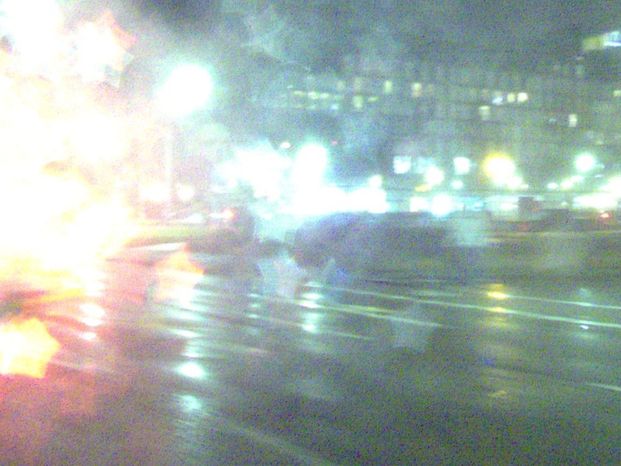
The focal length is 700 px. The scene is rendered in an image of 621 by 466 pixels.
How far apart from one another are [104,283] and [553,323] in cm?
837

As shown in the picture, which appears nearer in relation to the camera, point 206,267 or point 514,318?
point 514,318

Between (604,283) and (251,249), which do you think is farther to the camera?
(251,249)

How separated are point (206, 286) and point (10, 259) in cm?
402

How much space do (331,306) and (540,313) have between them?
10.4 ft

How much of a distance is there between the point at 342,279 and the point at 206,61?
26.0 ft

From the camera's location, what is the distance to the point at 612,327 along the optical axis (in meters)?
9.19

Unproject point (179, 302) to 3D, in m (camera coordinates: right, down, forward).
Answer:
(-2.15, 1.10, 11.62)

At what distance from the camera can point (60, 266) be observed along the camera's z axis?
13477 mm

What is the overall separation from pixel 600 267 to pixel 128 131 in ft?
65.9

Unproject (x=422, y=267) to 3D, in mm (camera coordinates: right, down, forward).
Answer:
(2600, 761, 16269)

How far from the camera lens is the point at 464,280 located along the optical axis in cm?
1573

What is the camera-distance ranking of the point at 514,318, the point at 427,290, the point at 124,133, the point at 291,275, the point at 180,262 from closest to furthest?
the point at 514,318 < the point at 427,290 < the point at 291,275 < the point at 180,262 < the point at 124,133

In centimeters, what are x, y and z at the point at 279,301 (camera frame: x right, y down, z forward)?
(-51, 109, 1157)

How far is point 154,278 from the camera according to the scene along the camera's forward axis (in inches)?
615

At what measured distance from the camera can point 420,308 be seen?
10.9 m

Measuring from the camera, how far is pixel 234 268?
1732 cm

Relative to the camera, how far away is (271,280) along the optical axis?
15.3 m

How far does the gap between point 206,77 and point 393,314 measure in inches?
454

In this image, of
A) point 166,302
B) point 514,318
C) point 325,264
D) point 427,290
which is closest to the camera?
point 514,318

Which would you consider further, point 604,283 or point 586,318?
point 604,283

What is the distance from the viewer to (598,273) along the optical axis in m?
16.8

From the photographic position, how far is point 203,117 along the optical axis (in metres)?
19.9
